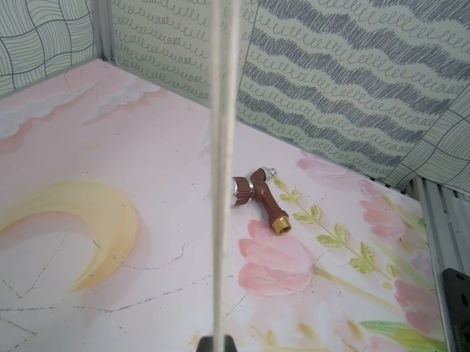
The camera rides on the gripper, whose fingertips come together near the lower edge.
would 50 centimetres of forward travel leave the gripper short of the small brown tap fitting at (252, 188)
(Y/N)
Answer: N
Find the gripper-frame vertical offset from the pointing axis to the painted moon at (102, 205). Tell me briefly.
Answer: It's 6.3 centimetres down.
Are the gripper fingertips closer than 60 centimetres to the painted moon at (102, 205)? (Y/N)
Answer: Y
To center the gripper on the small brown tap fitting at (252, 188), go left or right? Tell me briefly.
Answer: Easy: right.
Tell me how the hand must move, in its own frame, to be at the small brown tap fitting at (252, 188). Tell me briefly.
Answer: You'd move 5.1 centimetres right, 5.6 centimetres down and 27.2 centimetres forward.
